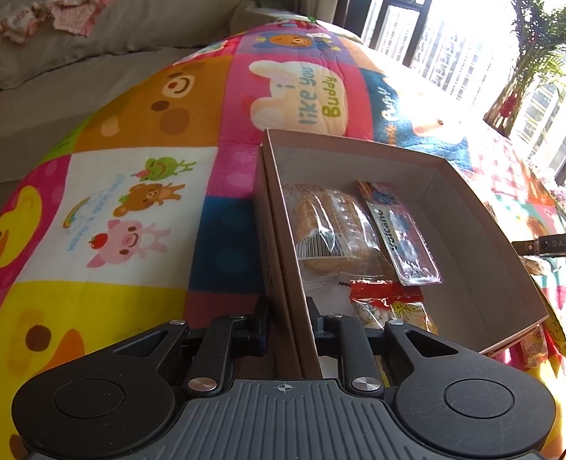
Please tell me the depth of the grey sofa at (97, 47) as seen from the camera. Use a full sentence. The camera depth at the grey sofa at (97, 47) is 78.6 centimeters.
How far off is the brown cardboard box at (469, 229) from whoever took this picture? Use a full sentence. As far as I can tell, the brown cardboard box at (469, 229) is 21.9 centimeters from the camera.
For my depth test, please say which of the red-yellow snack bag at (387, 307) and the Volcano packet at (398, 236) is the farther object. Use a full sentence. Depth comparison of the red-yellow snack bag at (387, 307) and the Volcano packet at (398, 236): the farther is the Volcano packet.
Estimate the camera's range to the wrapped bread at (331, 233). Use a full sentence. Measured from the camera, the wrapped bread at (331, 233) is 18.1 centimeters away.
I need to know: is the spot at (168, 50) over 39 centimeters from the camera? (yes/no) Yes.
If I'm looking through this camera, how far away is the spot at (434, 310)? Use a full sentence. From where the picture was taken, the spot at (434, 310) is about 19.0 centimeters away.
